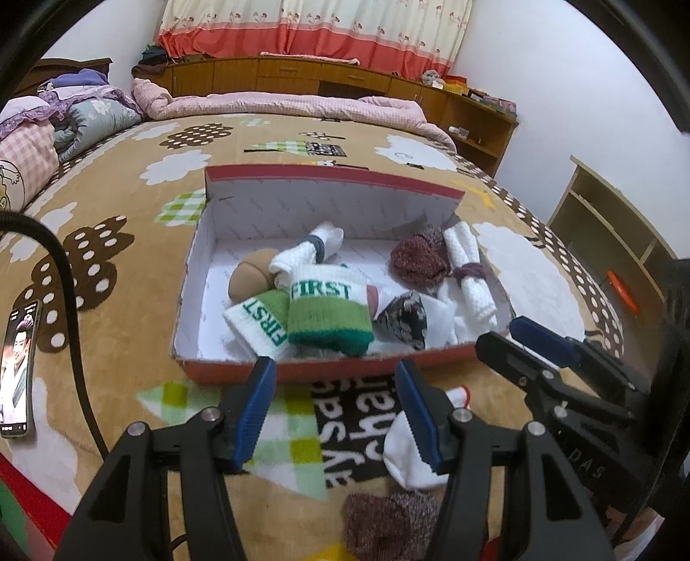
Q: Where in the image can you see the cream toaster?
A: No cream toaster visible
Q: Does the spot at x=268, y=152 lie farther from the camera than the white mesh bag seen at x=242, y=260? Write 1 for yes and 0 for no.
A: Not in frame
